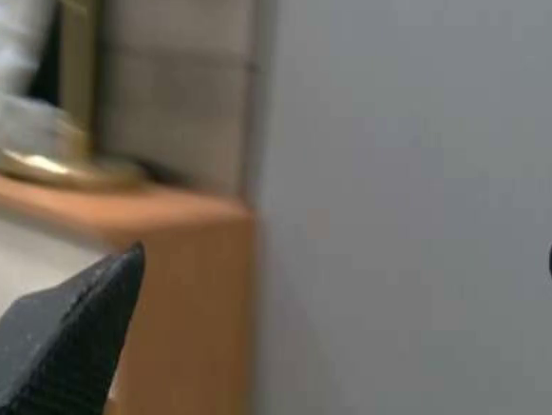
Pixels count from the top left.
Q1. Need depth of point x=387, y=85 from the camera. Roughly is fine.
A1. Looks like 70 centimeters.

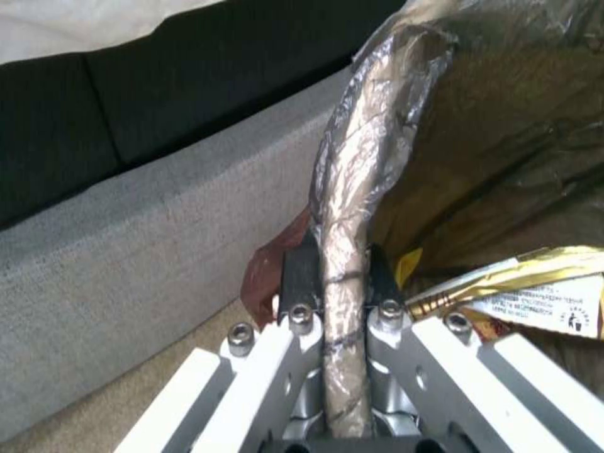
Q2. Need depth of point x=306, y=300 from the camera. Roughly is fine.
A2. Looks like 11 centimeters.

